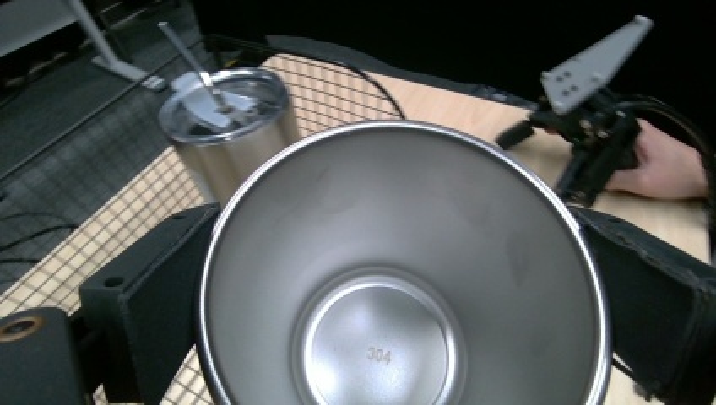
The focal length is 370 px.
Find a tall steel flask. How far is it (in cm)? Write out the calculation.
Pixel: (225, 140)
Endpoints: (180, 154), (286, 89)
Span in the image = sqrt((286 - 180)^2 + (154 - 89)^2) = 124 px
Actual span: about 8.2 cm
Depth = focal length * actual span / span in the image = 370 * 8.2 / 124 = 24.5 cm
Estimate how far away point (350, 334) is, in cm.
11.2
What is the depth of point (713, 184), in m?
0.34
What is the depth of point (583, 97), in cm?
31.2
